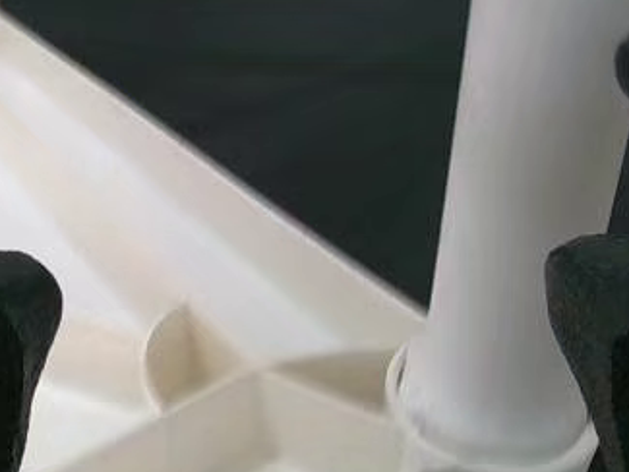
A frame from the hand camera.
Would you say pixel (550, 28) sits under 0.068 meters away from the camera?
No
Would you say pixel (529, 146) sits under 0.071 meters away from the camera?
No
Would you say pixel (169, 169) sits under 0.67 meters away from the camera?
Yes
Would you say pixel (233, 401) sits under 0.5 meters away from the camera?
Yes
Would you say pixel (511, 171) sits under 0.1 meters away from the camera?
No
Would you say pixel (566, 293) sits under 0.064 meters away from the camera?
No
